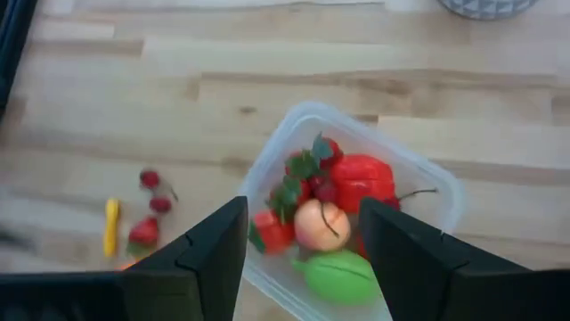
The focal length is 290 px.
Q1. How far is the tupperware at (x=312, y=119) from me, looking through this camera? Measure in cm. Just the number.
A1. 34.0

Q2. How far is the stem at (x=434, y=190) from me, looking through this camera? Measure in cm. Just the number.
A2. 30.2

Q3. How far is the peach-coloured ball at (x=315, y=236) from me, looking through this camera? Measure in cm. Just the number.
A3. 27.1

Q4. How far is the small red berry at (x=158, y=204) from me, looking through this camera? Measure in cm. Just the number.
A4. 33.7

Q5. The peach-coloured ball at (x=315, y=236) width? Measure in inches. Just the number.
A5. 2.1

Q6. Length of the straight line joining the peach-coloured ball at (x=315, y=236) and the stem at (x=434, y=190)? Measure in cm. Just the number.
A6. 13.7

